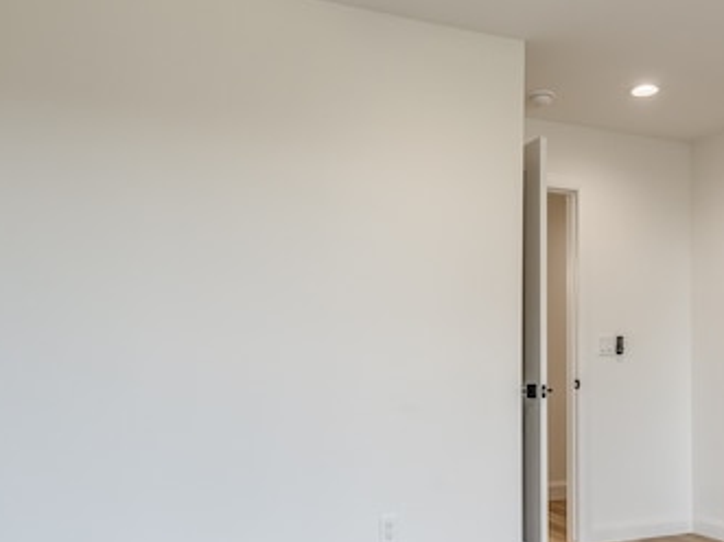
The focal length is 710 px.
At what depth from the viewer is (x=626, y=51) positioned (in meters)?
3.30

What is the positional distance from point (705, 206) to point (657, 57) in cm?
149

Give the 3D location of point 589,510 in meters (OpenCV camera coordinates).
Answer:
(1.40, 1.47, 4.06)

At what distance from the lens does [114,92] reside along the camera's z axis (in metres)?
2.72

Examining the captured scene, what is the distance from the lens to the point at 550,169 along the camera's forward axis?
168 inches

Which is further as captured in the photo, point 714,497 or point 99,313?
point 714,497

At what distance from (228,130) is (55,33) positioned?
0.63 meters

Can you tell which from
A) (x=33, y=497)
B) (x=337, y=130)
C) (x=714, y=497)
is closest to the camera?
(x=33, y=497)

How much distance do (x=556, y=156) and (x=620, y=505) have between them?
86.8 inches

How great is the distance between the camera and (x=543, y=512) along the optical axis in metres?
3.09

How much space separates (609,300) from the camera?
428 cm

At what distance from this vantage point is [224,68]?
9.32 ft

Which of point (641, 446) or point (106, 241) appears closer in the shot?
point (106, 241)

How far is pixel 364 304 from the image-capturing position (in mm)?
2902

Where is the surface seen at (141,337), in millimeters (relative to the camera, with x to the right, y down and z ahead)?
(-779, 252, 2622)

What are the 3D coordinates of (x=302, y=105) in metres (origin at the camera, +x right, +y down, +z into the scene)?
(-0.22, -0.63, 2.92)

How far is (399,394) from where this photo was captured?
9.56 feet

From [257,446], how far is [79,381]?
2.15 ft

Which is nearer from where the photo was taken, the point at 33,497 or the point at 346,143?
the point at 33,497

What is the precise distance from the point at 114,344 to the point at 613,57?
2.54 m

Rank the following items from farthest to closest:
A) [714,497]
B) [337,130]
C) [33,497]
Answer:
1. [714,497]
2. [337,130]
3. [33,497]

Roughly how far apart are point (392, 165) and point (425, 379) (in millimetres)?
906

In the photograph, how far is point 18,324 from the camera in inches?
98.9
